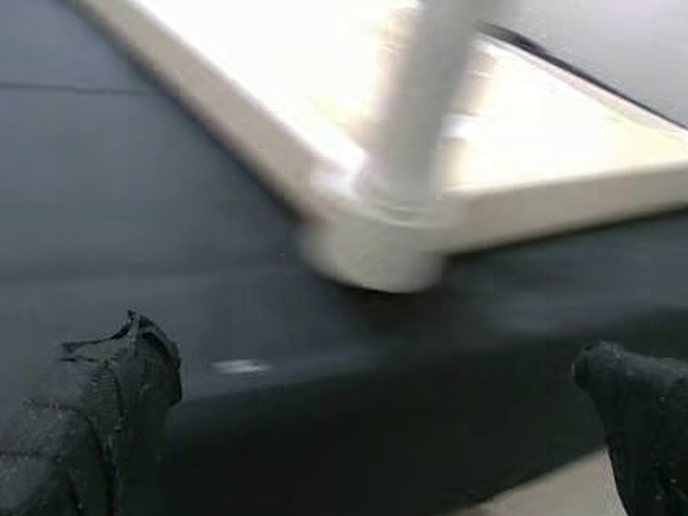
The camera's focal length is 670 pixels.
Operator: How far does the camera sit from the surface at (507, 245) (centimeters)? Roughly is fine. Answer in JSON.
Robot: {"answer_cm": 29}
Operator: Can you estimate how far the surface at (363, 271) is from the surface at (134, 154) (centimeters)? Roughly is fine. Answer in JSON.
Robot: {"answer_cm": 12}
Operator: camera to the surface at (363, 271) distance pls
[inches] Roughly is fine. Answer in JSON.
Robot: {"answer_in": 9}
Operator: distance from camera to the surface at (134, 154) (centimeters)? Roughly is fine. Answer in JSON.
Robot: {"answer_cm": 29}
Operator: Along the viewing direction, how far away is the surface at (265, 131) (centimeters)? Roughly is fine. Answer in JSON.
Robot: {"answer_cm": 30}
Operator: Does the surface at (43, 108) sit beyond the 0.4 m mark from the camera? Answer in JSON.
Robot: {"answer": false}
